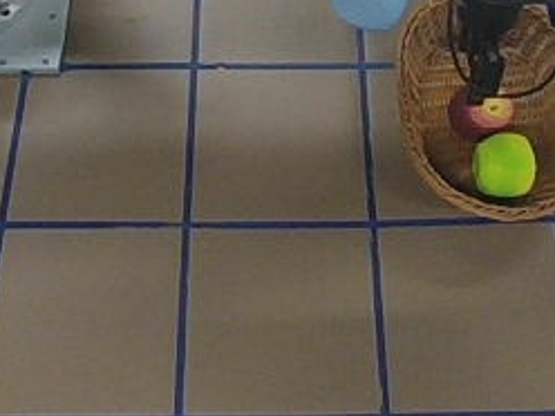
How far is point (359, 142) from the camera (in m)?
1.121
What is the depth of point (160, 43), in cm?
120.2
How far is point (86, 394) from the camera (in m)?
0.961
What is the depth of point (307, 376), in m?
0.970
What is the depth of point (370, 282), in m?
1.025
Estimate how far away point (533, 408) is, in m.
0.948
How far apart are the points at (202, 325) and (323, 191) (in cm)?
23.3
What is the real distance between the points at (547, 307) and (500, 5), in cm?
37.9
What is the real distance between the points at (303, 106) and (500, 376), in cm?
43.0
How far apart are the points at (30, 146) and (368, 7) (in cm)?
56.1
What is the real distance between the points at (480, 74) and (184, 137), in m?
0.406
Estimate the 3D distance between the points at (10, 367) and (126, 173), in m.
0.278
